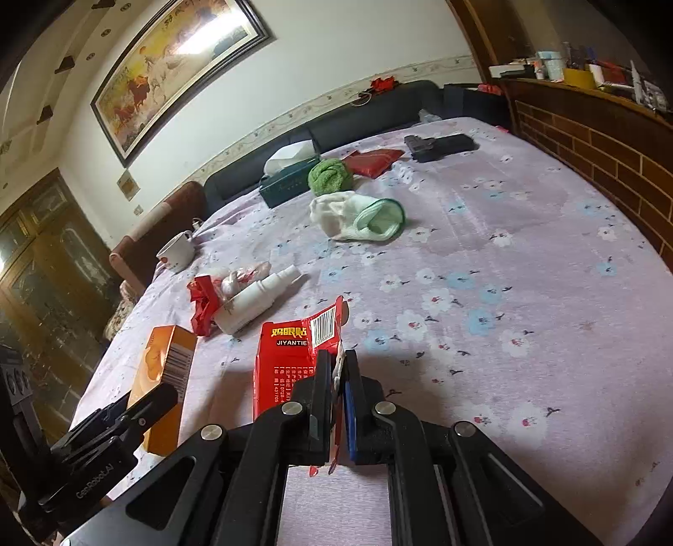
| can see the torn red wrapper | Yes |
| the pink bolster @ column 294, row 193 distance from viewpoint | Pink bolster not found |
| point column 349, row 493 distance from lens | 10.6 centimeters |
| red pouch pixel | column 372, row 162 |
